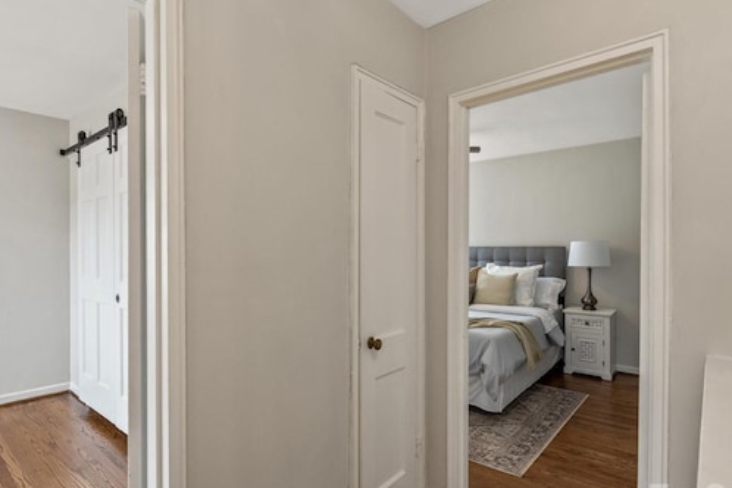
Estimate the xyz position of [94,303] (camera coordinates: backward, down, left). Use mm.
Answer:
(-3168, 501, 2283)

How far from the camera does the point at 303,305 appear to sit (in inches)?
60.0

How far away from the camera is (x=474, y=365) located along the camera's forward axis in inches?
131

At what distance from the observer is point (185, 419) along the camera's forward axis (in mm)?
1132

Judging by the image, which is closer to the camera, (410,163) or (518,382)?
(410,163)

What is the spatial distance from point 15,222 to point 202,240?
11.0 feet

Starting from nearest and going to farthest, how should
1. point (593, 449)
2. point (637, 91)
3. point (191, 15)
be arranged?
point (191, 15)
point (593, 449)
point (637, 91)

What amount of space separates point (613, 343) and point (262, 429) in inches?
178

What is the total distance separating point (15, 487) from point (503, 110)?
4466 mm

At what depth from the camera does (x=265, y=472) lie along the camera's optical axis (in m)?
1.36

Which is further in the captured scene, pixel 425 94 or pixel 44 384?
pixel 44 384

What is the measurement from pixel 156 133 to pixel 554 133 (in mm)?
4313

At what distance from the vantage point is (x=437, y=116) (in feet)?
7.19

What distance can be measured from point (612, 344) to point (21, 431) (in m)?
5.54

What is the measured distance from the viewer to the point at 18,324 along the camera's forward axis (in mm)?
3312

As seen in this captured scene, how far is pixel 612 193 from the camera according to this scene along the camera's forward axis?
480 centimetres

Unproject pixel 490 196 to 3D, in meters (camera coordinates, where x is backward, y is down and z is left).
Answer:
(-5.68, -0.64, -1.66)

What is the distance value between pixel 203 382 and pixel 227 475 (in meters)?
0.33

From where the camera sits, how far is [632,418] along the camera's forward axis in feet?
11.2

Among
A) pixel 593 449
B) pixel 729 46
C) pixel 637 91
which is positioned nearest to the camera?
pixel 729 46

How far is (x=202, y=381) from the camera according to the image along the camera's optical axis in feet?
3.90

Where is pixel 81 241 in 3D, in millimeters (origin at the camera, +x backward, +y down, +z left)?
(-3402, -19, 2566)

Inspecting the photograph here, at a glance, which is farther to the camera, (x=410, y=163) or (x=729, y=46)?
(x=410, y=163)
